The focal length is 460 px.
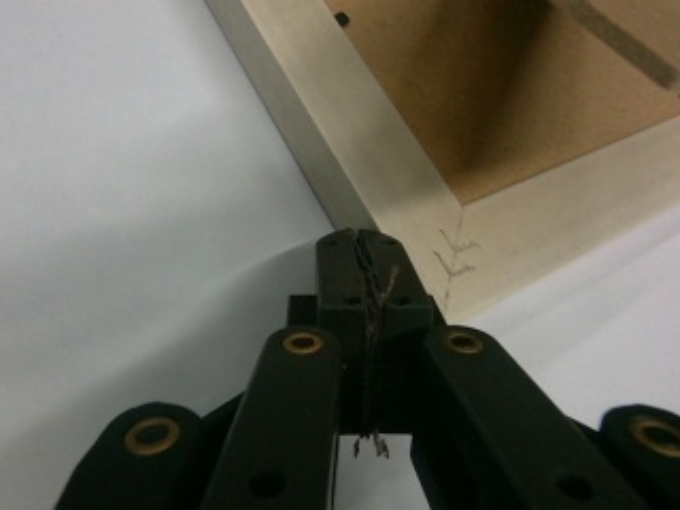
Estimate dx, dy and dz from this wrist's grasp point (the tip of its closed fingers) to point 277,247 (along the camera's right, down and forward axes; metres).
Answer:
(-0.019, -0.009, 0.002)

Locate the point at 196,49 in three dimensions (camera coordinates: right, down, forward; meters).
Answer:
(-0.043, -0.061, 0.135)

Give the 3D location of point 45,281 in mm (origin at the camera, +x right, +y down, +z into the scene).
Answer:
(-66, 6, 98)

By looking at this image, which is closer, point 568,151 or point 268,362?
point 268,362

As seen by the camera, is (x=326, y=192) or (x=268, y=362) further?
(x=326, y=192)

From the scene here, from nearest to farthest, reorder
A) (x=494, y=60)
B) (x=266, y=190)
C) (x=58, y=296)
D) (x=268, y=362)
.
(x=268, y=362) < (x=58, y=296) < (x=266, y=190) < (x=494, y=60)

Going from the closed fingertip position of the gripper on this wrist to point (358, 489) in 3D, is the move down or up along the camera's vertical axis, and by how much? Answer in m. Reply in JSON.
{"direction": "down", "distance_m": 0.036}

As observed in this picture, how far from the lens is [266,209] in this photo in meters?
0.119

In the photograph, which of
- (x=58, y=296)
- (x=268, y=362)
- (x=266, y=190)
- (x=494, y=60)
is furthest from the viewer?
(x=494, y=60)

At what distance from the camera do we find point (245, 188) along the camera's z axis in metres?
0.120

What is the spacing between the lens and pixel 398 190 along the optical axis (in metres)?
0.104

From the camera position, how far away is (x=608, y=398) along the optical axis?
12.2 cm

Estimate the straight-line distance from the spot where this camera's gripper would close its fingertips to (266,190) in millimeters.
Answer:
34

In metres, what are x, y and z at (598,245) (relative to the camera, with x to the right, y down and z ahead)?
(0.065, -0.002, 0.120)

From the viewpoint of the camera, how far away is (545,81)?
0.164 metres

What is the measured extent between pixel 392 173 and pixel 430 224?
1.4cm

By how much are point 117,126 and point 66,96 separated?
0.016 meters

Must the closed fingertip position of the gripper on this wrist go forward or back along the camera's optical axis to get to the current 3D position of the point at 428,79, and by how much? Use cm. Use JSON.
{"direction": "forward", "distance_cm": 2.8}

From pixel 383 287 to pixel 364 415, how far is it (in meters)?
0.022

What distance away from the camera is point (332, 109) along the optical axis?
10.6 centimetres

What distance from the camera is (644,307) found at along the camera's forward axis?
0.137m

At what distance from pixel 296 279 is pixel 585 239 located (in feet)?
0.239

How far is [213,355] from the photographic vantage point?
0.332 feet

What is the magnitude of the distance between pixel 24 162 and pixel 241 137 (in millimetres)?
54

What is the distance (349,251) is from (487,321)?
0.036m

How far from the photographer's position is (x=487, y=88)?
15.1 centimetres

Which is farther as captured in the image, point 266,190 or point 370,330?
point 266,190
